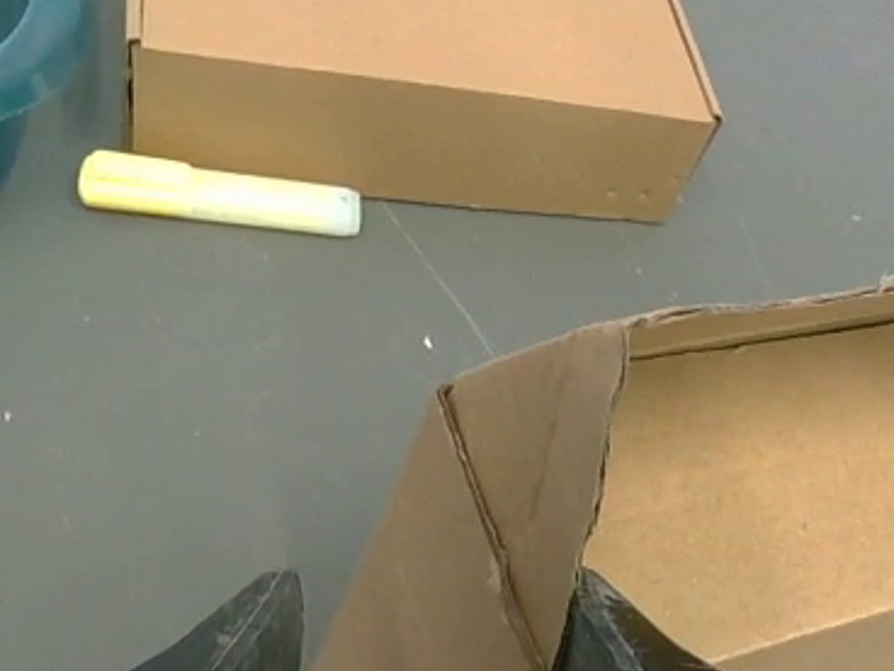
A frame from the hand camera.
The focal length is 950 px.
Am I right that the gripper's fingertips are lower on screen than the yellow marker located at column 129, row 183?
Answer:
Yes
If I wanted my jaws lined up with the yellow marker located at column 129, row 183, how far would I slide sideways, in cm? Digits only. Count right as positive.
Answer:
-12.3
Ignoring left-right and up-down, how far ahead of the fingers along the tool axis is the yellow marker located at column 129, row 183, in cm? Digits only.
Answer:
25.8
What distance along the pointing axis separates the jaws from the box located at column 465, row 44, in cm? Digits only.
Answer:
32.5
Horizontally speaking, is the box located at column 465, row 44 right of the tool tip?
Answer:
Yes
